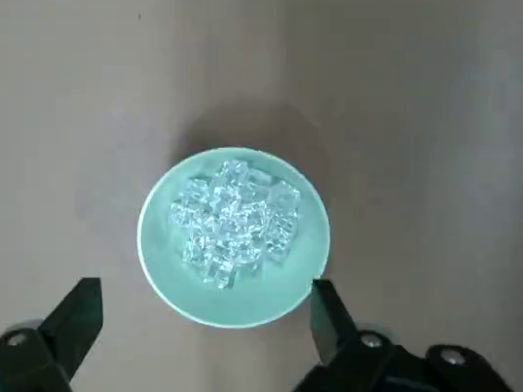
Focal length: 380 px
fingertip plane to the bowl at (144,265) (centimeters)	10.7
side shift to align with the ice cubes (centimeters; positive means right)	+1.0
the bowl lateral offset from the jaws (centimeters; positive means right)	-5.3
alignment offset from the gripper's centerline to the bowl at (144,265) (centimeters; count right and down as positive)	[-5.3, +3.5]
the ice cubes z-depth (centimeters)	29.2
